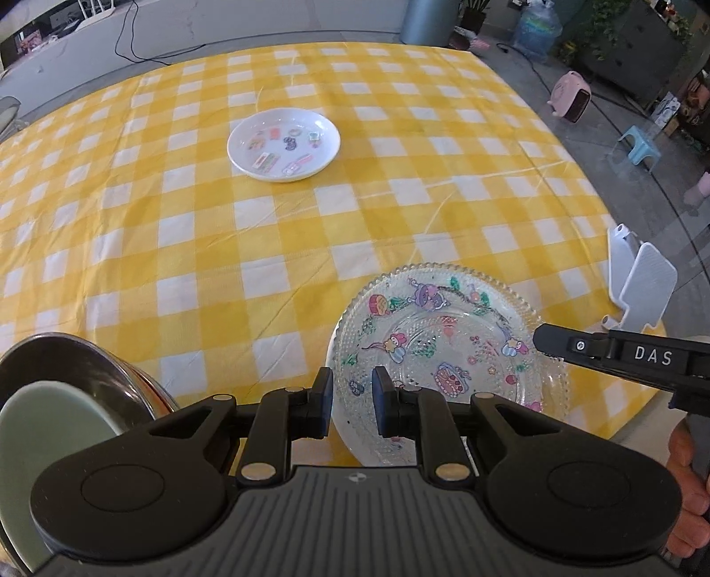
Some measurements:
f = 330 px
### So how far away from us is the surface at (168, 494) in this picture? Reply in plain English.
The surface at (168, 494) is at a depth of 1.9 inches.

### What's the depth to the surface at (162, 214)? Reply in plain English.
From where the picture was taken, the surface at (162, 214) is about 8.8 inches away.

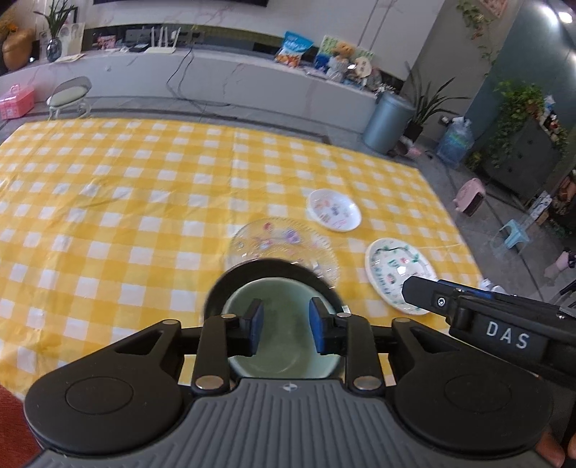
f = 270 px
### So how far away from us is the surface at (100, 272) in this picture? Reply in plain English.
The surface at (100, 272) is at a depth of 10.5 inches.

### What's the depth to the surface at (495, 254)? Reply in plain English.
From where the picture was taken, the surface at (495, 254) is about 54.2 inches away.

